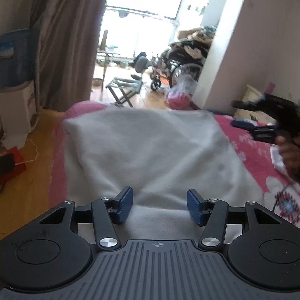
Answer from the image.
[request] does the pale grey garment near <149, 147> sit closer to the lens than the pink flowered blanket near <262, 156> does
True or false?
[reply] True
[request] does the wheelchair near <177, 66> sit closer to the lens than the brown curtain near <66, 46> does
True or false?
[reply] False
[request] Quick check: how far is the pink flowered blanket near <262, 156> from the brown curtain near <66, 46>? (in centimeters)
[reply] 141.1 centimeters
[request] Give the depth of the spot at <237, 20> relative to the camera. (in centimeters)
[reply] 115.9 centimeters
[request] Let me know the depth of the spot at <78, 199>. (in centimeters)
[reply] 15.5 centimeters
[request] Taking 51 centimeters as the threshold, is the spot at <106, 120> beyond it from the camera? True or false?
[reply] False
